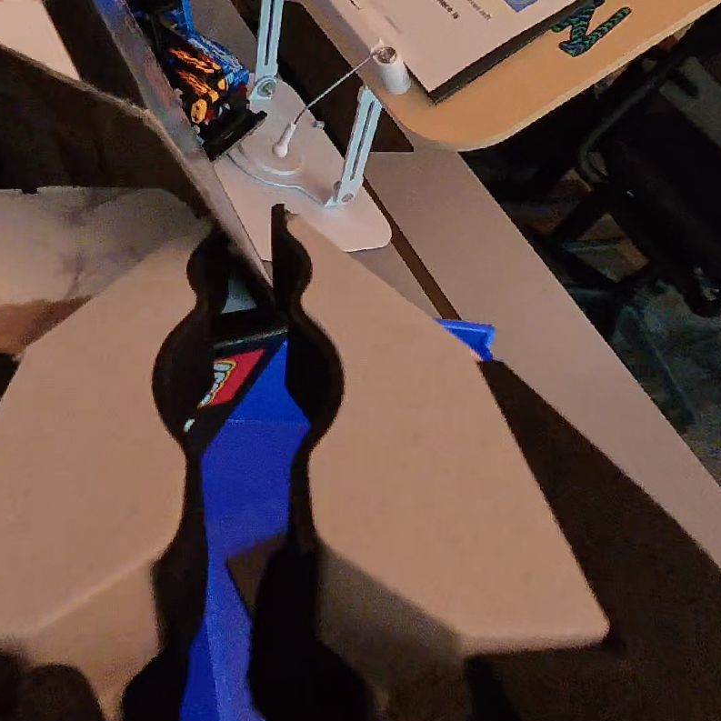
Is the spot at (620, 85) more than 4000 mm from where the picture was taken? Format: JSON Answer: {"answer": false}
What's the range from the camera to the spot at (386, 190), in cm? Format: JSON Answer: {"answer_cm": 68.4}
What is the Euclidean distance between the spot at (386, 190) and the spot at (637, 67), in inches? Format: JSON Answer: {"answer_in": 62.2}
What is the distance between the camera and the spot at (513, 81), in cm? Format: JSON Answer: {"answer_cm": 44.2}
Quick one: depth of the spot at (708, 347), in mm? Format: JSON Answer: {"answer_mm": 2385}
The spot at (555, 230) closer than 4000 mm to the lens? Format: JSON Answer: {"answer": true}
